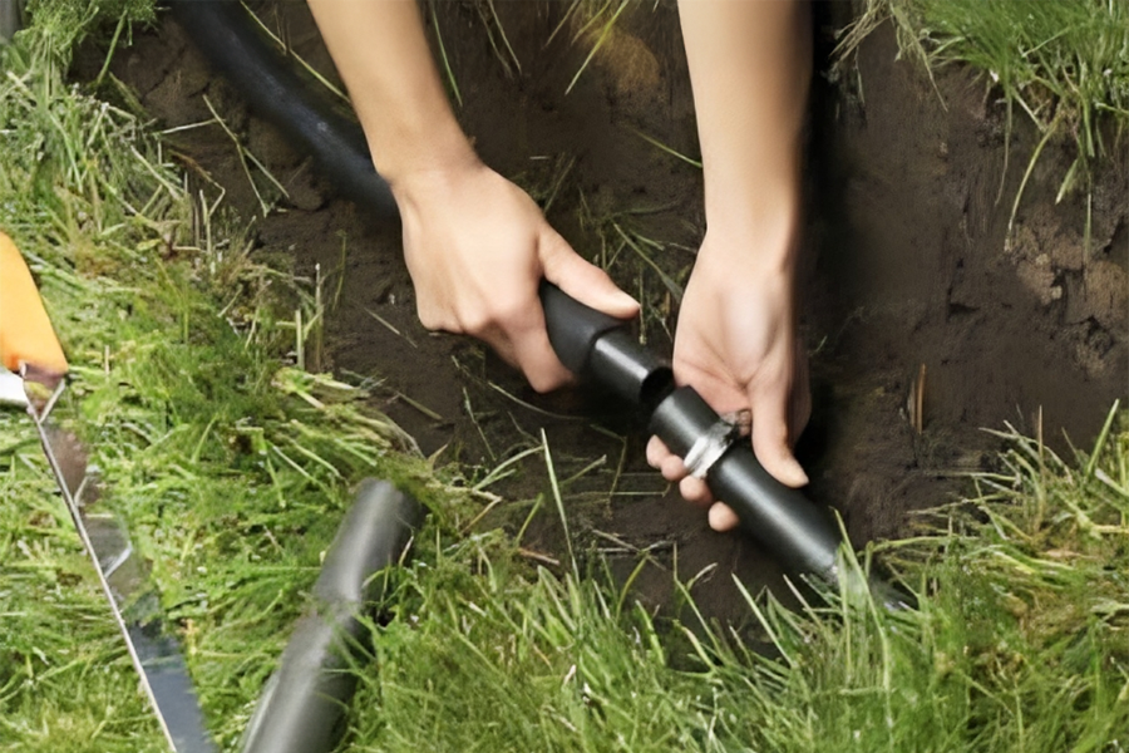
How long is the metal clamp please?
Options: 5.0cm | 2.6cm
Answer: 5.0cm
How far into the scene is the metal clamp, counting from the camera?
Options: 48.5cm | 96.5cm | 191.9cm
Answer: 96.5cm
